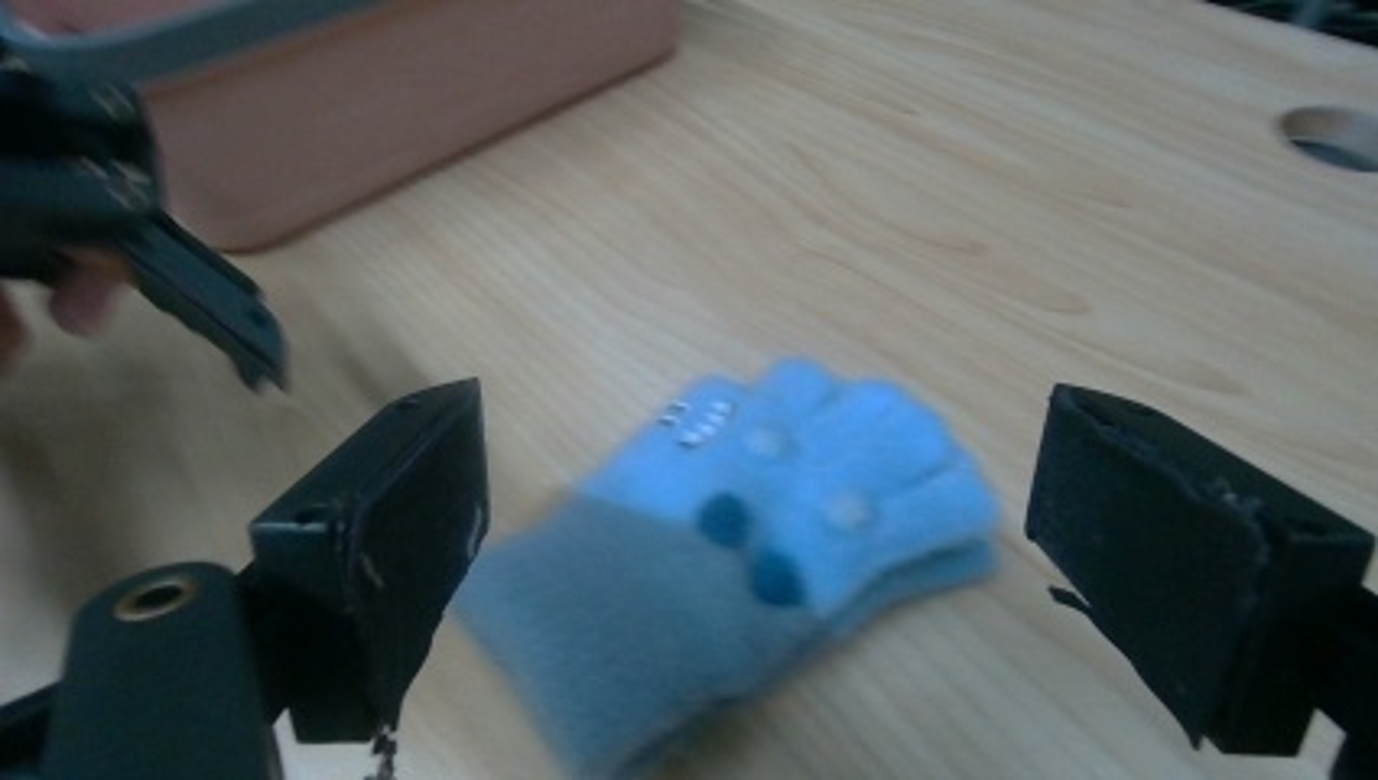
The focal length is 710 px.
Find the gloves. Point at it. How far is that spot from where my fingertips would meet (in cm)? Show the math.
Where the fingertips would meet: at (743, 430), depth ≈ 11.2 cm
Gloves: at (781, 524), depth ≈ 18.1 cm
Forward = object depth - fingertip depth = 18.1 - 11.2 = 6.9 cm
Right of the fingertips ≈ 1.5 cm
Down from the fingertips ≈ 2.8 cm
Total distance = √(forward² + right² + down²) = √(6.9² + 1.5² + 2.8²) = 7.6 cm
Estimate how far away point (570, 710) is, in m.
0.155
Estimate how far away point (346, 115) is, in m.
0.268
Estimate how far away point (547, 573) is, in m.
0.174
